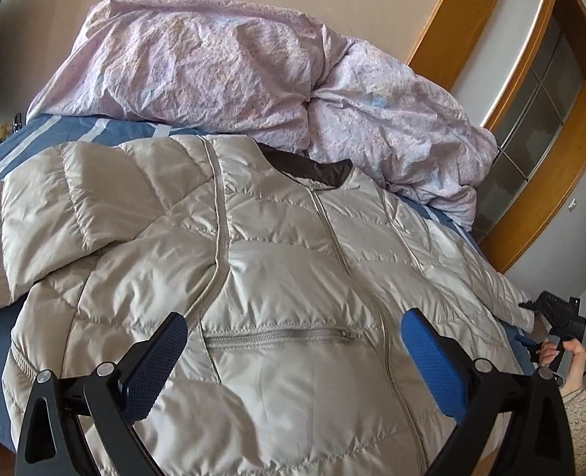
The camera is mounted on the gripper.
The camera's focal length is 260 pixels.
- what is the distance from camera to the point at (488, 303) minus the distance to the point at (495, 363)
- 0.133 m
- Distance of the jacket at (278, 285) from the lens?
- 0.197 m
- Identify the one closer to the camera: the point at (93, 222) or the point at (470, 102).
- the point at (93, 222)
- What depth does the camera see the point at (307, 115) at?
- 0.492 m
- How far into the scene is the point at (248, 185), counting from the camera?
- 0.326 m
